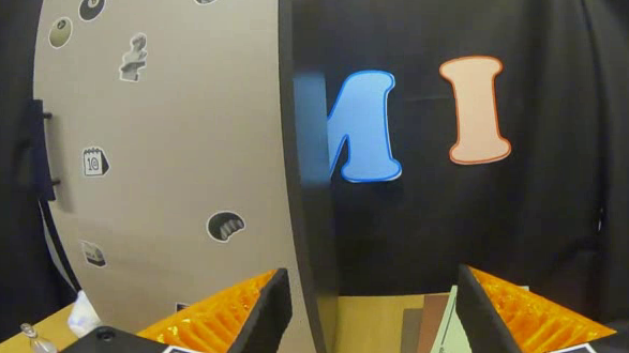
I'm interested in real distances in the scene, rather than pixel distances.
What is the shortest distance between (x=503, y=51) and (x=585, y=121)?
0.31 m

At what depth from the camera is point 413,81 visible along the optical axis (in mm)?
785

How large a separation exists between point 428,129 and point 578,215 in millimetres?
478

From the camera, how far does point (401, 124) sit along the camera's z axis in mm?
802

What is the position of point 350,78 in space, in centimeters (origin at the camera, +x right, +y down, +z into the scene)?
(8.1, -25.7, 76.3)

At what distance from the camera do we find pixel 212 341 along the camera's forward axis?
99 millimetres

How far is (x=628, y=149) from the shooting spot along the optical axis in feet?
1.78

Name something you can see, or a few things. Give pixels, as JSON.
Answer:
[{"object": "bottle", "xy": [35, 344]}]

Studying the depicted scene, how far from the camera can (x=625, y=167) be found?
0.55m

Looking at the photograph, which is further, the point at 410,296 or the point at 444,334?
the point at 410,296

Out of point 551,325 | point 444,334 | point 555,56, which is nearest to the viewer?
point 551,325

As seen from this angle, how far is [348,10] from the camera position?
2.495 feet

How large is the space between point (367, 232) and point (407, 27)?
606mm

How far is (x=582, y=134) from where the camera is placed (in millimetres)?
659

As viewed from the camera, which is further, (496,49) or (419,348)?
(496,49)

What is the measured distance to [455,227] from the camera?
825 millimetres

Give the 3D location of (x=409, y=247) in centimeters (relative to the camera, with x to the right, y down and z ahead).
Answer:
(24.0, 21.5, 85.2)

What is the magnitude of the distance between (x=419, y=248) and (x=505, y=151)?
36.6cm
